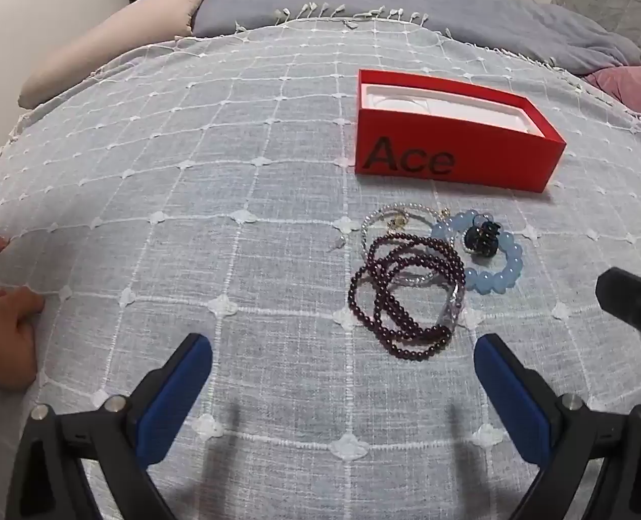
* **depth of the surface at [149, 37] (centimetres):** 54.7
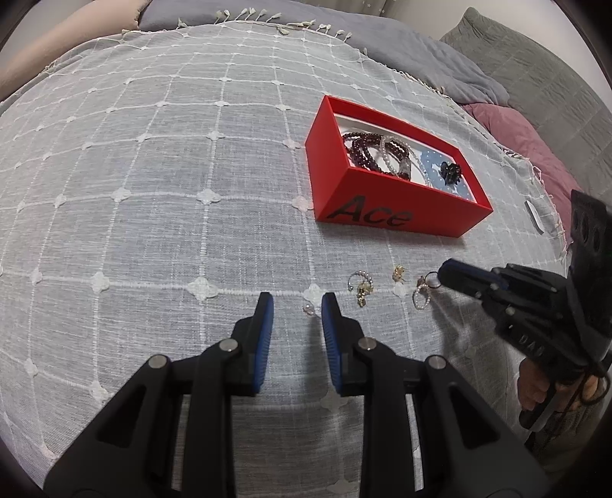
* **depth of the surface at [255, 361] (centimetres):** 7.4
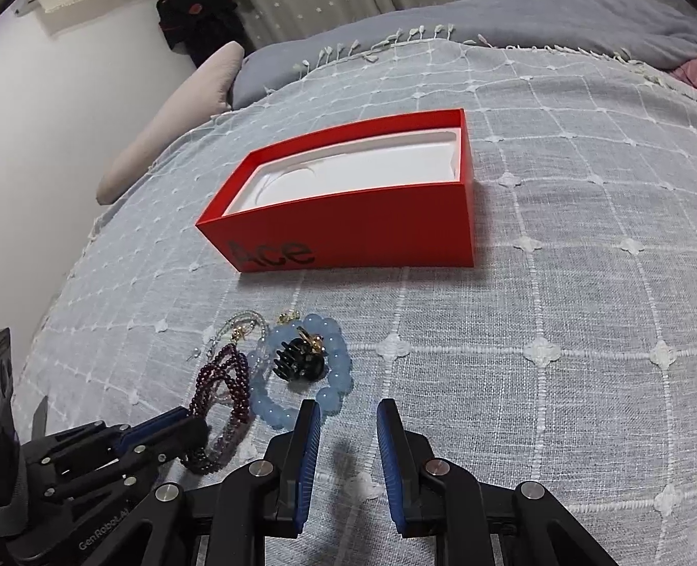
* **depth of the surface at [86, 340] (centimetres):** 33.2
